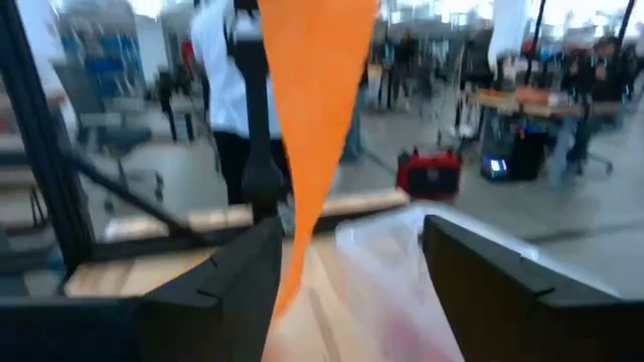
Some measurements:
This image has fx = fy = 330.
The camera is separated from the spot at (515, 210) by 2.6 m.
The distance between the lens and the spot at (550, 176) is 3.1 m.
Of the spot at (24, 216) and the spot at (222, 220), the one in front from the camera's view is the spot at (222, 220).
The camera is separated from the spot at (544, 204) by 2.7 m.
